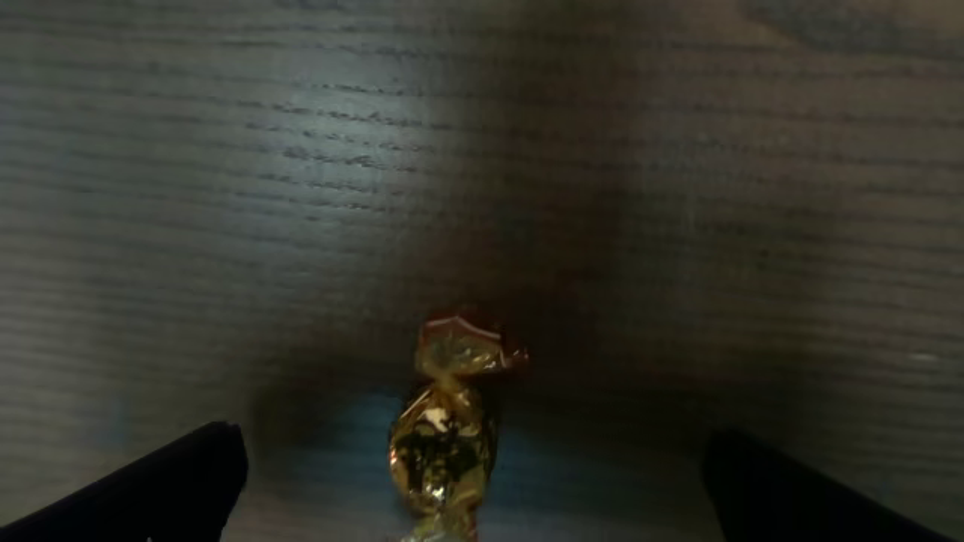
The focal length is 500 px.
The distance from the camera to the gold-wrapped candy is 0.09 metres.
